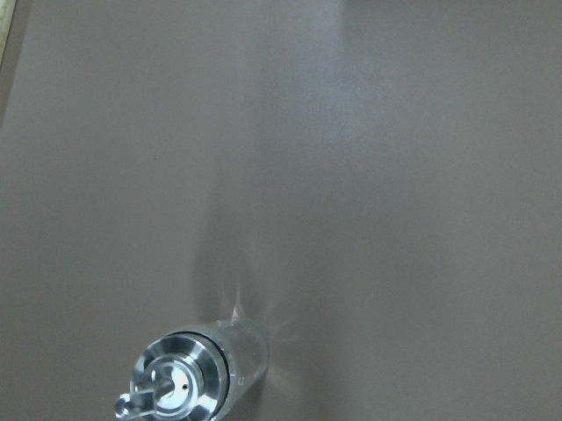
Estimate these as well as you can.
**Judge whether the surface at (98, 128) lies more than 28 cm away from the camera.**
yes

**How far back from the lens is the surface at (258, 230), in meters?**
about 0.401 m

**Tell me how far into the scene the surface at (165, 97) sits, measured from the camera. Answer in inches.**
about 17.3 in

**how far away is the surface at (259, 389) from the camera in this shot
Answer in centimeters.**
about 37.0 cm

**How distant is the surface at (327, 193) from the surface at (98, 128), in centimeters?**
about 25.6 cm

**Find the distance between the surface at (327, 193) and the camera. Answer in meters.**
about 0.402 m

